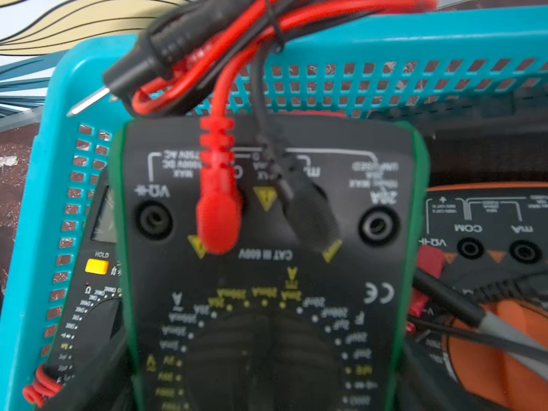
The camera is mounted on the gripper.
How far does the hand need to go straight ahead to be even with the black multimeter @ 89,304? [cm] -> 3.9 cm.
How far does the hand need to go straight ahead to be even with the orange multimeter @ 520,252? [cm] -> 3.2 cm.
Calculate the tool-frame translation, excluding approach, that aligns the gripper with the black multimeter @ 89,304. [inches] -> Move 3.9 in to the left and 1.5 in down.
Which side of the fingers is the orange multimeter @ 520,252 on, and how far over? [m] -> Estimate: 0.124 m to the right.
